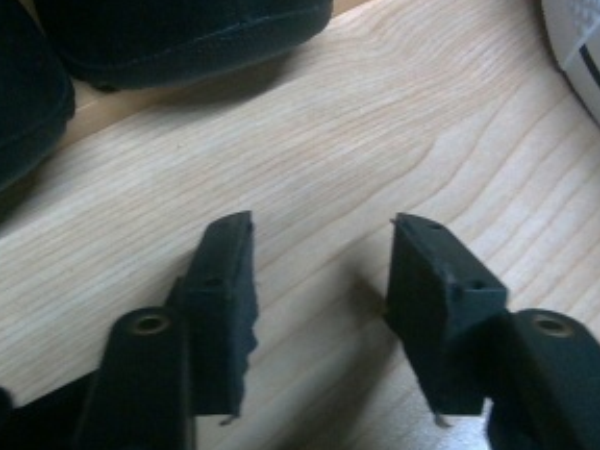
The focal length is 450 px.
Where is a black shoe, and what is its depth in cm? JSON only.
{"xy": [138, 36], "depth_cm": 10.8}
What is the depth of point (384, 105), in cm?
14.3
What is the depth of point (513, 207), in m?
0.127
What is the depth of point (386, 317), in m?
0.109
